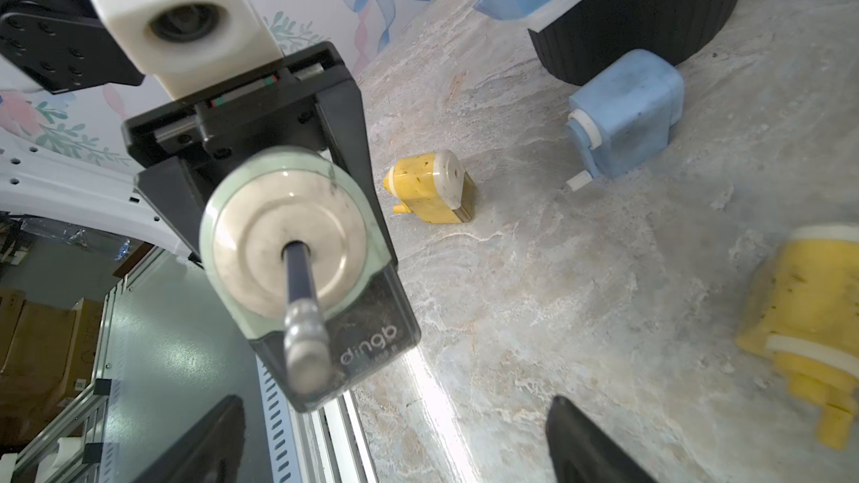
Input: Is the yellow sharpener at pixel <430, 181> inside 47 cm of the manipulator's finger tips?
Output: yes
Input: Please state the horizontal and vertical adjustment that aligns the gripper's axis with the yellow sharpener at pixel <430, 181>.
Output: right 2.6 cm, down 2.8 cm
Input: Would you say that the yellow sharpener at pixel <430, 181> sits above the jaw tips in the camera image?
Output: yes
